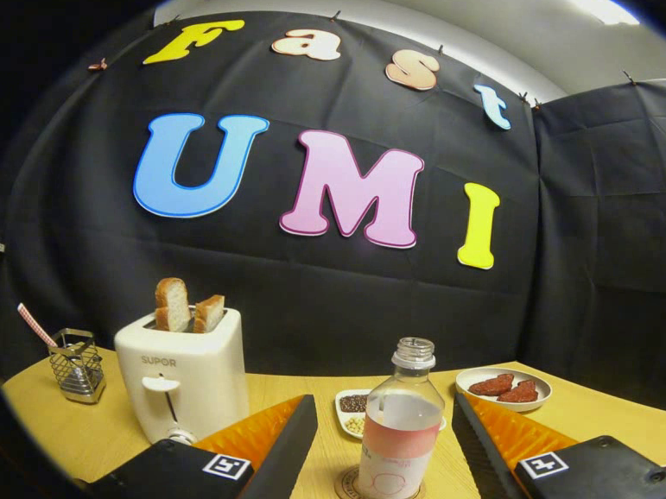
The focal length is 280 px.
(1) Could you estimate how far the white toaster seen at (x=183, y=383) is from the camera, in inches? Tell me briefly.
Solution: 7.5 inches.
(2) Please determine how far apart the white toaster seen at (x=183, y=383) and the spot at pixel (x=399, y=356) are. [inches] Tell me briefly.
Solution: The distance is about 7.2 inches.
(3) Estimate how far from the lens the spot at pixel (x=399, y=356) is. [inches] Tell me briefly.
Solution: Depth: 6.5 inches.
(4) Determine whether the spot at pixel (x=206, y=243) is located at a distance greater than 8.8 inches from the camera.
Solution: yes
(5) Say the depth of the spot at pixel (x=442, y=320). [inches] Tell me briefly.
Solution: 27.6 inches, roughly.
